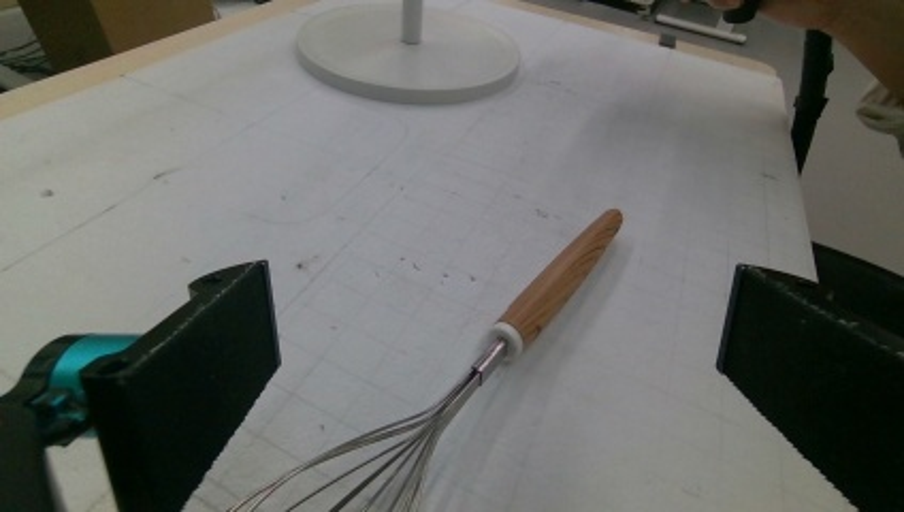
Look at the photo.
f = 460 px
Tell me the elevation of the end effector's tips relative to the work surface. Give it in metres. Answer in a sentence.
The tips are 0.095 meters up.
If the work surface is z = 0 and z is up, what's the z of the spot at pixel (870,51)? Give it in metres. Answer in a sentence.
It's 0.079 meters up.
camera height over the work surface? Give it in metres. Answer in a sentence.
It's 0.178 meters up.
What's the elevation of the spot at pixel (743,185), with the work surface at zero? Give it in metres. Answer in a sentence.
It's 0.000 meters up.
